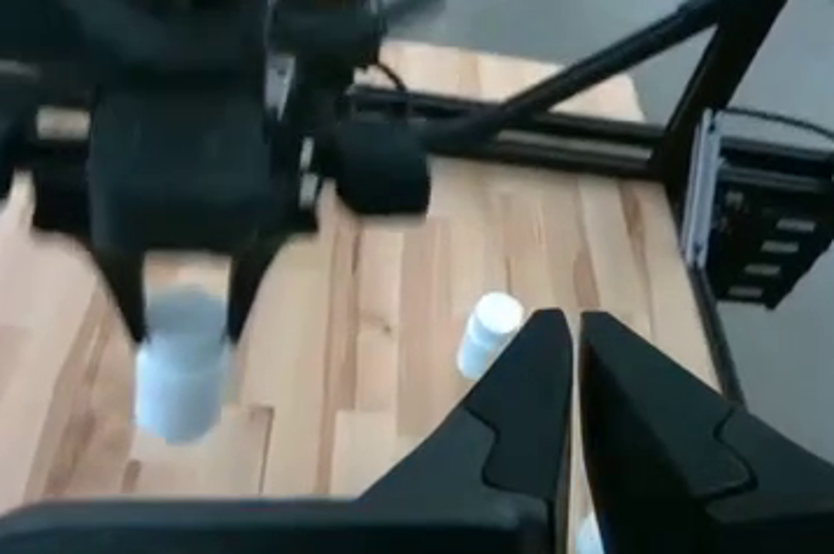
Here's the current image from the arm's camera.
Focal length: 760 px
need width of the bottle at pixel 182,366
4.0 cm.
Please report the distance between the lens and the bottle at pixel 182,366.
33.6 cm.
